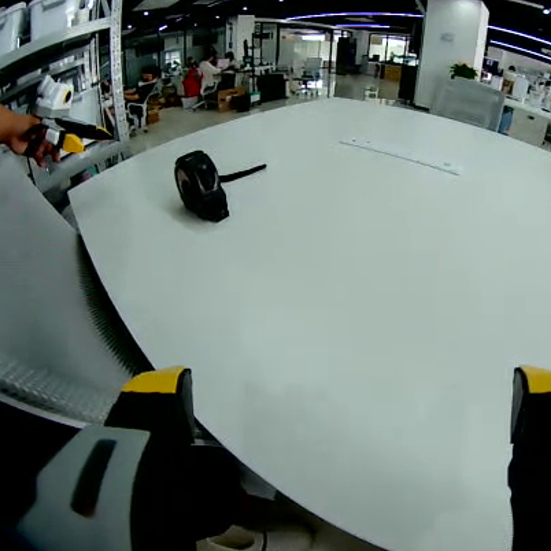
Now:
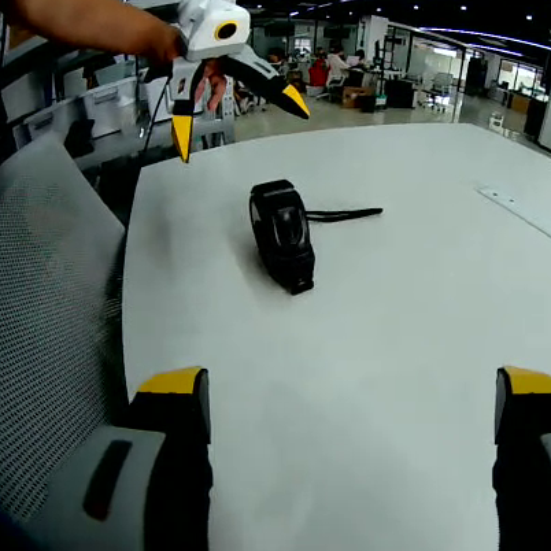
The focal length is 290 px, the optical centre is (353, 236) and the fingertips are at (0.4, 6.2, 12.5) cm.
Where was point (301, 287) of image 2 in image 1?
[222, 215]
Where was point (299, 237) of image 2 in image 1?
[214, 184]
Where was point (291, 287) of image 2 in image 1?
[214, 218]
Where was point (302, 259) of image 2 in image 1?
[219, 197]
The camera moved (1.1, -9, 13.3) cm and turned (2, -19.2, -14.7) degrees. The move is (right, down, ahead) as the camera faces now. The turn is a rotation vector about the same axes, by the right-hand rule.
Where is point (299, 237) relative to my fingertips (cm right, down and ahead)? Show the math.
In image 1: (214, 184)
Lens distortion: too large to triangulate
Estimated depth: about 25.9 cm
Right of the camera = (x - centre x) * depth / focal length = (299 - 353) * 25.9 / 290 = -4.8 cm
Down from the camera = (y - centre y) * depth / focal length = (237 - 236) * 25.9 / 290 = 0.1 cm
From the fingertips = (right, down, depth) - fingertips = (-4.8, 0.1, 25.9) - (0.4, 6.2, 12.5) = (-5.2, -6.1, 13.4) cm
Between the fingers? no
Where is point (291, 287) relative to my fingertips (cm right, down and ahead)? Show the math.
In image 1: (214, 218)
Lens distortion: too large to triangulate
Estimated depth: about 26.7 cm
Right of the camera: about -5.9 cm
Down from the camera: about 4.8 cm
From the fingertips = (right, down, depth) - fingertips = (-5.9, 4.8, 26.7) - (0.4, 6.2, 12.5) = (-6.3, -1.4, 14.2) cm
Between the fingers? no
